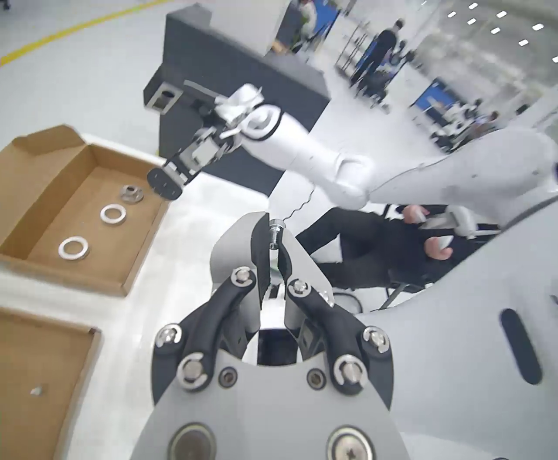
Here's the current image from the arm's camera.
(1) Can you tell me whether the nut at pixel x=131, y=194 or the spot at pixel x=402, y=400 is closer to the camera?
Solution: The spot at pixel x=402, y=400.
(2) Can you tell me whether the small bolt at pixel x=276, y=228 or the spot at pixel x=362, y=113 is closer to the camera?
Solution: The small bolt at pixel x=276, y=228.
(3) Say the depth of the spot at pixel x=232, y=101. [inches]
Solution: 14.9 inches.
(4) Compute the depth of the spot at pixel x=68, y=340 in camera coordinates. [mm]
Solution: 335 millimeters.
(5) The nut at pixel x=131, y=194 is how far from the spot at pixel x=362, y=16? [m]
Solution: 7.095 meters.
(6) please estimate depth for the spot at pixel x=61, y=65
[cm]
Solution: 166.9 centimeters.
